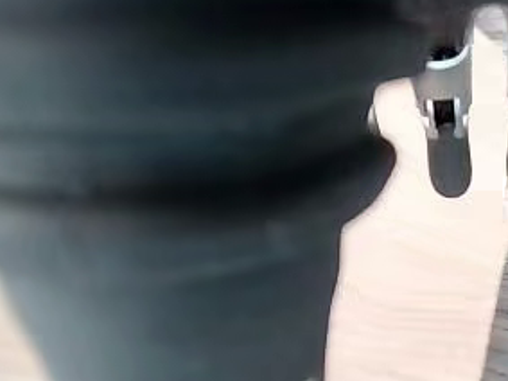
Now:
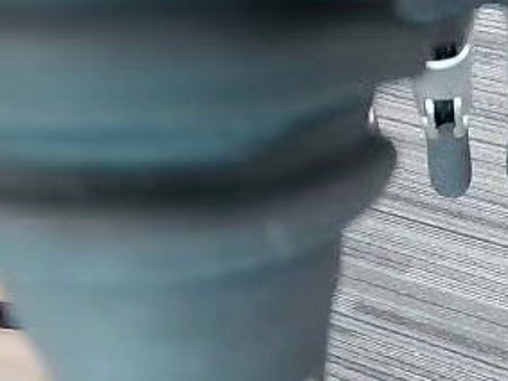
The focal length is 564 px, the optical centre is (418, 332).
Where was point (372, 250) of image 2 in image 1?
out of view
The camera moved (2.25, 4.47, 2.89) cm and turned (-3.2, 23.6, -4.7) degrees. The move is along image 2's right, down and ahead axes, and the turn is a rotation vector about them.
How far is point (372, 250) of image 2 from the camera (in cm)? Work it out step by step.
Match in image 1: out of view, so can't triangulate
Depth by eye: about 67.9 cm
